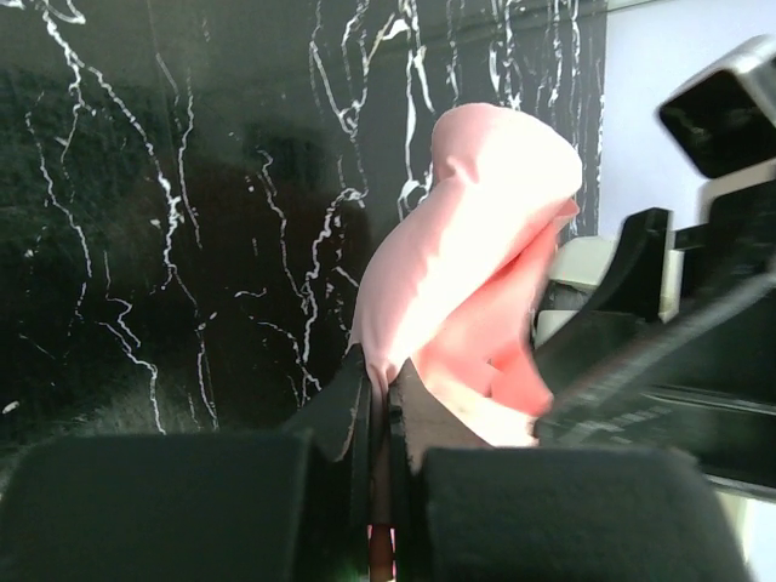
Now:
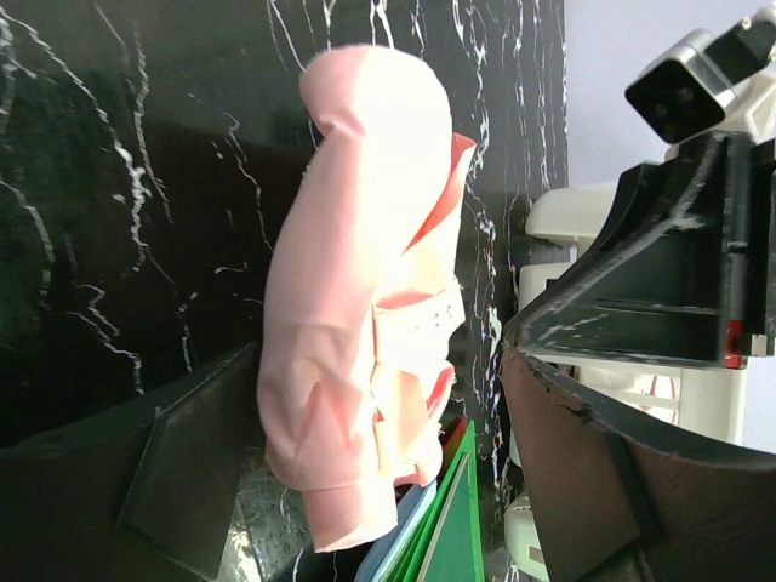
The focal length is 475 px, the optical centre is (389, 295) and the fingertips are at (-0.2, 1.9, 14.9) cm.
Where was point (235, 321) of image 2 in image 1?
[249, 342]
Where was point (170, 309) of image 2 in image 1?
[190, 327]
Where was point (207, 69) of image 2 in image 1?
[247, 110]
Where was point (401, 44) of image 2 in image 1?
[435, 93]
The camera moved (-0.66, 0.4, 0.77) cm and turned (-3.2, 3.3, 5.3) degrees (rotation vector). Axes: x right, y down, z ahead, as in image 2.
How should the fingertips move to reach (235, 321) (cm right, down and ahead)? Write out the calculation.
Match in image 1: (249, 342)
Lens distortion: small
With the camera's turn undone = (249, 342) rotated by (3.2, -3.3, -5.3) degrees = (223, 330)
Disparity in x = 223 - 235 = -12 px
Pixels from centre = 223 - 389 = -166 px
Depth = (focal length · move right - pixels from centre · move ahead) / disparity = (475 · (-0.66) - (-166) · 0.77) / (-12) = (-313.5 - (-127.82)) / (-12) = -185.68 / (-12) = 15.5 cm
Right of the camera = (x - centre x) · depth / focal length = (235 - 389) · 15.5 / 475 = -5.0 cm
Down from the camera = (y - centre y) · depth / focal length = (321 - 295) · 15.5 / 475 = 0.8 cm
From the fingertips = (right, down, depth) - fingertips = (-5.0, 0.8, 15.5) - (-0.2, 1.9, 14.9) = (-4.8, -1.1, 0.6) cm
Between the fingers? maybe
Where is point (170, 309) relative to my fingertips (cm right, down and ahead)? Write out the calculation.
Match in image 1: (190, 327)
Lens distortion: small
With the camera's turn undone = (190, 327) rotated by (3.2, -3.3, -5.3) degrees = (160, 321)
Disparity in y = 321 - 309 = 12 px
Pixels from centre = 321 - 295 = 26 px
Depth = (focal length · move down - pixels from centre · move ahead) / disparity = (475 · 0.4 - 26 · 0.77) / 12 = (190 - 20.02) / 12 = 169.98 / 12 = 14.2 cm
Right of the camera = (x - centre x) · depth / focal length = (170 - 389) · 14.2 / 475 = -6.5 cm
Down from the camera = (y - centre y) · depth / focal length = (309 - 295) · 14.2 / 475 = 0.4 cm
From the fingertips = (right, down, depth) - fingertips = (-6.5, 0.4, 14.2) - (-0.2, 1.9, 14.9) = (-6.3, -1.5, -0.7) cm
Between the fingers? no
